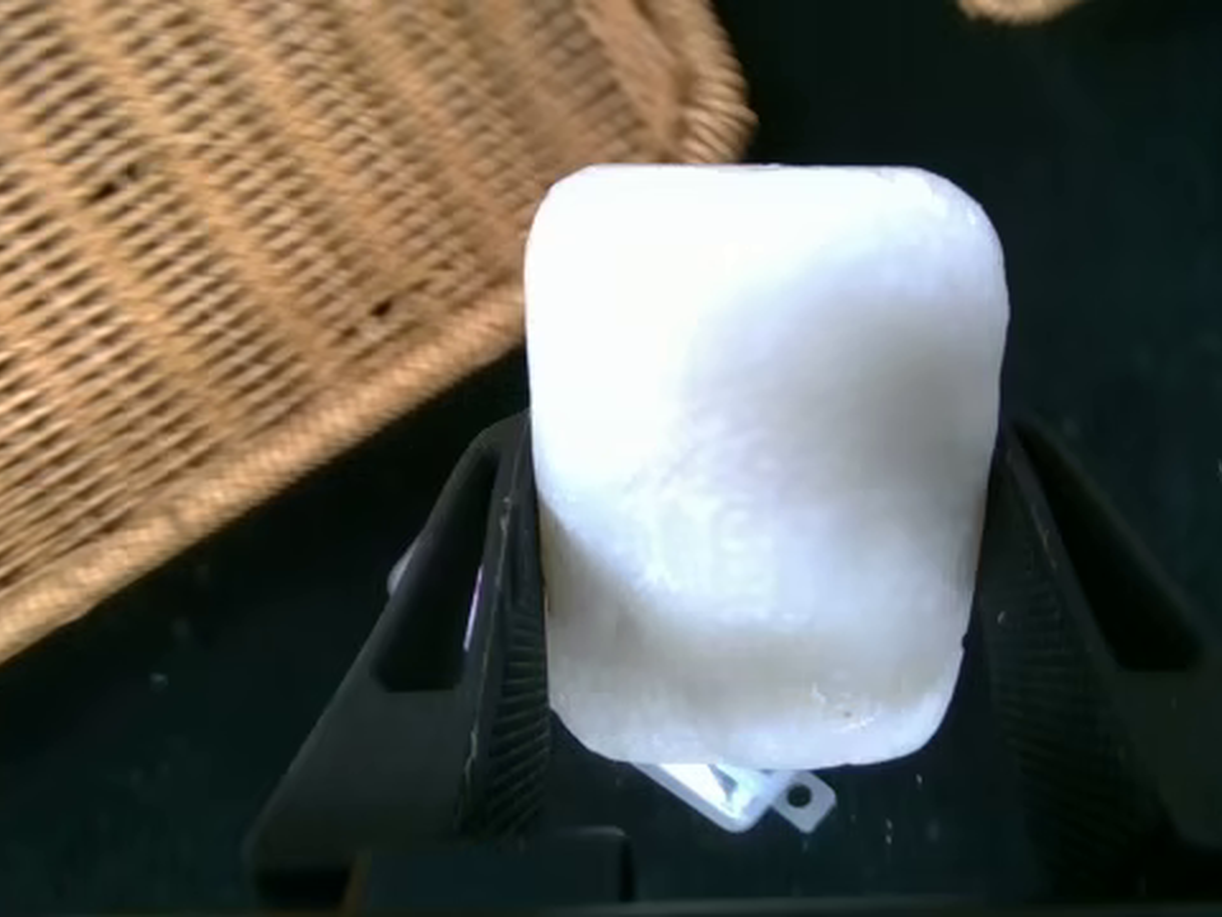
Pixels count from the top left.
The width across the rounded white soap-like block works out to 6.0 cm.
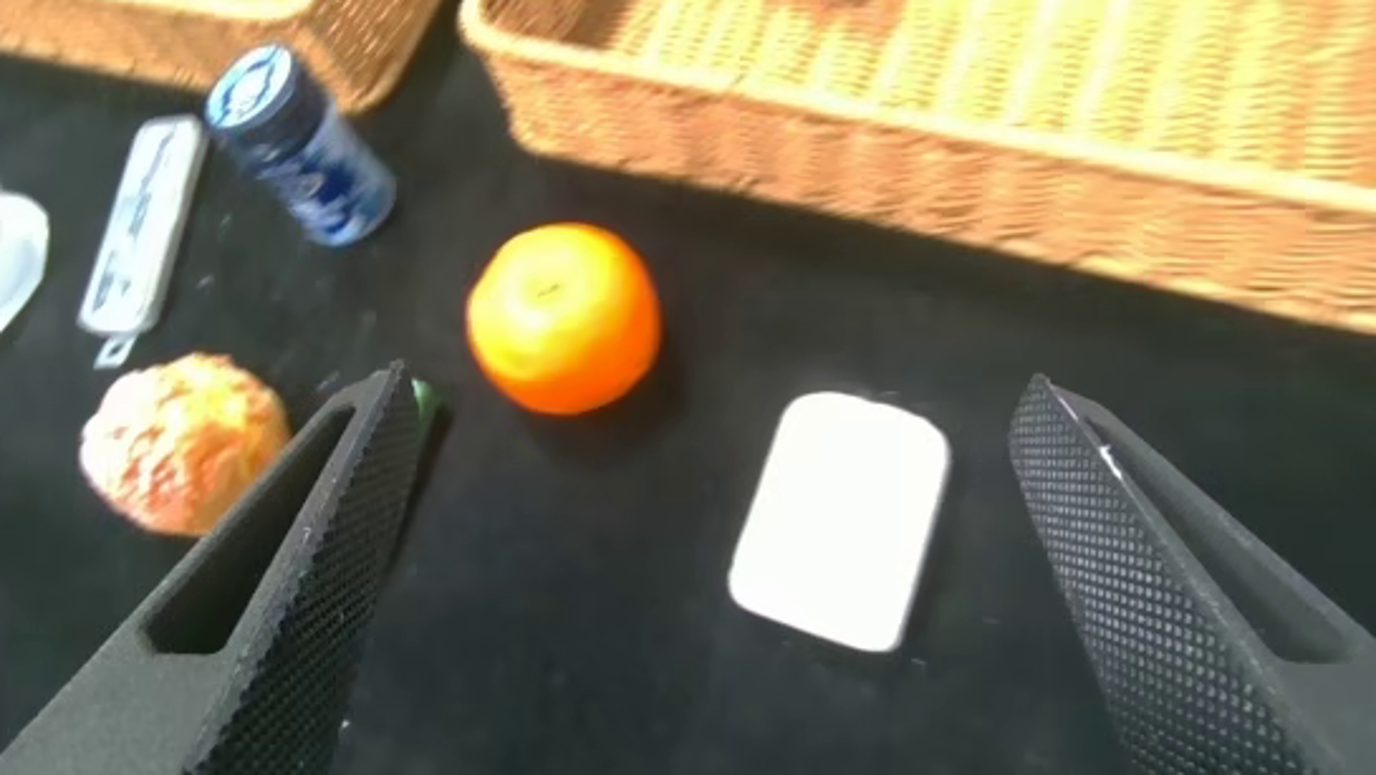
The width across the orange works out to 7.2 cm.
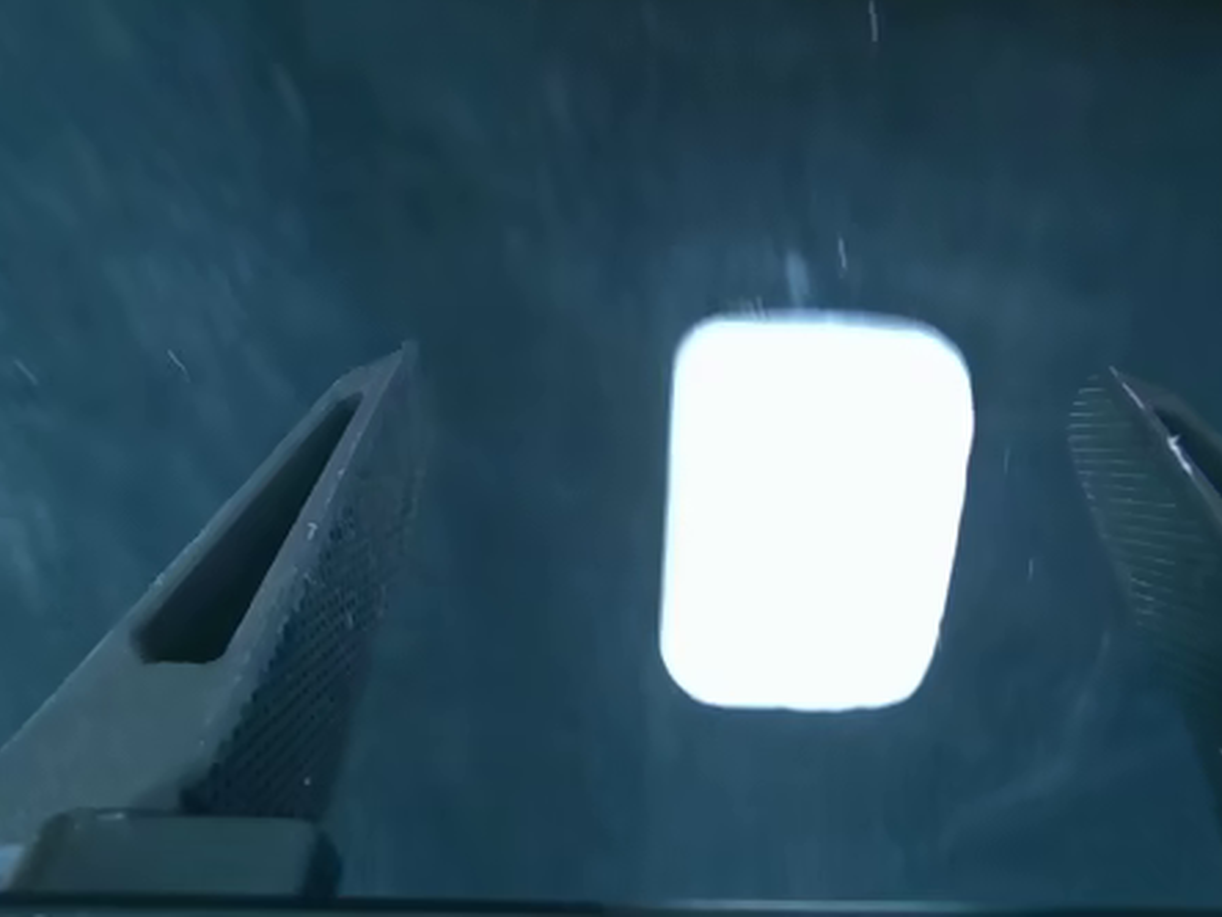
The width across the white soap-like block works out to 6.4 cm.
